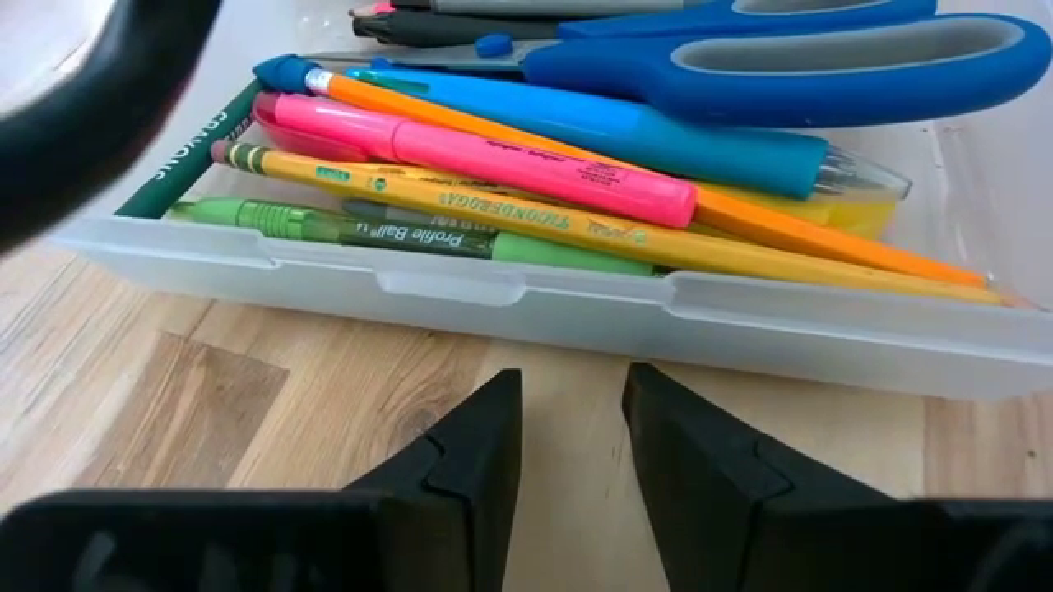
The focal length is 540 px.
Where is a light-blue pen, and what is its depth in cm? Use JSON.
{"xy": [780, 163], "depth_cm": 8.7}
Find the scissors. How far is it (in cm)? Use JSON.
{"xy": [726, 83], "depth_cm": 8.3}
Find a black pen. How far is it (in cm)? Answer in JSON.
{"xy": [403, 27], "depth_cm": 13.6}
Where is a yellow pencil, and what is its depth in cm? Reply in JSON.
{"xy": [678, 249], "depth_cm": 8.8}
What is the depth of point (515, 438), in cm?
8.9
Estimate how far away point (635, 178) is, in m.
0.09
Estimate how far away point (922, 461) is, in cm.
8.7
